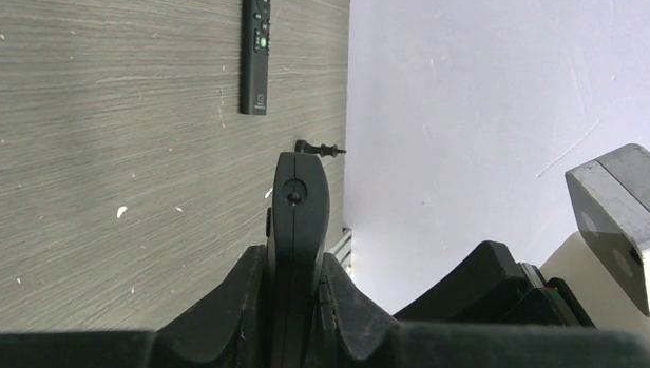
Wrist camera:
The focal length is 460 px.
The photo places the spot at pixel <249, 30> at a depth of 0.437 metres.
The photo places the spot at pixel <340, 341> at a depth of 0.071 metres.
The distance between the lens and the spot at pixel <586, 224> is 0.165 metres.
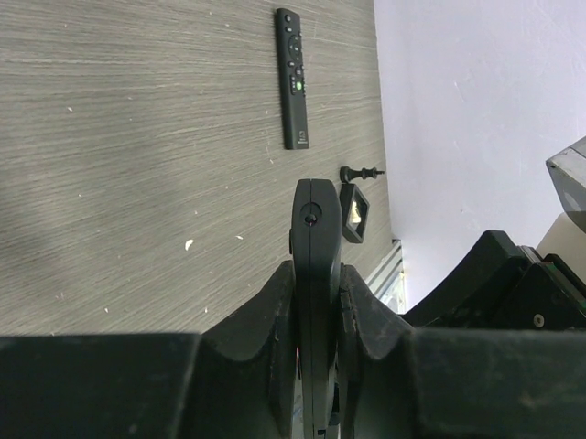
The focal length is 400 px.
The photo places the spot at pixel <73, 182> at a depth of 0.255 metres.
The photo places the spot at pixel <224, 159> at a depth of 0.371 metres.
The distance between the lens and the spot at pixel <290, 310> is 0.100 metres.
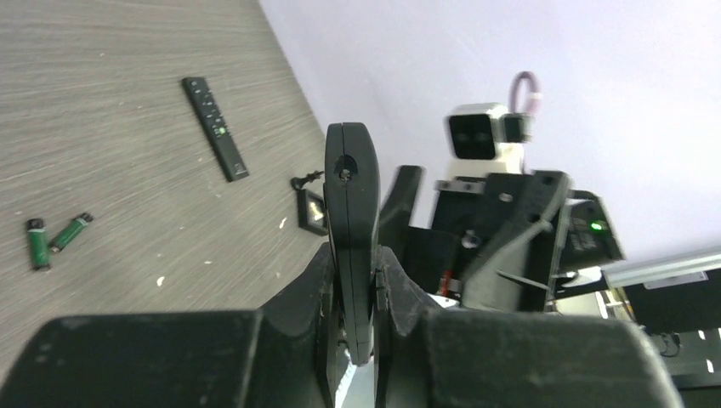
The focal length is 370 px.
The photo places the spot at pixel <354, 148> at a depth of 0.095 metres.
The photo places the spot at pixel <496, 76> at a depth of 0.715 metres.
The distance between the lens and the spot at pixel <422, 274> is 0.282 metres.
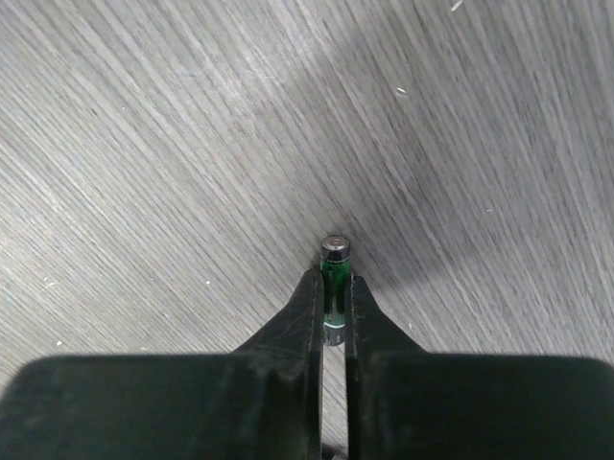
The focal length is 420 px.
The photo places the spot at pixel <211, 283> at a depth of 0.158 metres.
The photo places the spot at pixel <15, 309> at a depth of 0.177 metres.
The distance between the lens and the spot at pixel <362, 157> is 0.126 metres.
